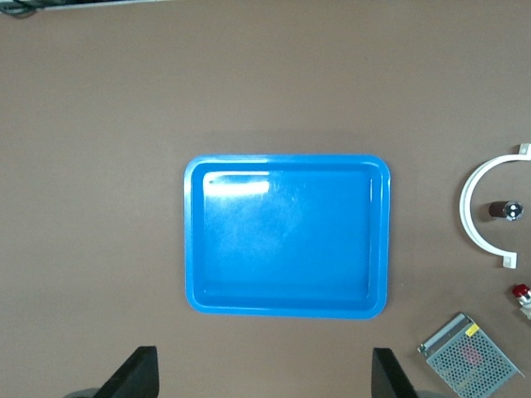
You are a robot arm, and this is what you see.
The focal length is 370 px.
To set a cup down as far from the white bracket as possible, which side of the image should it go on, left or right?
left
Does the left side of the frame lie nearer to the white bracket than the right side does?
no
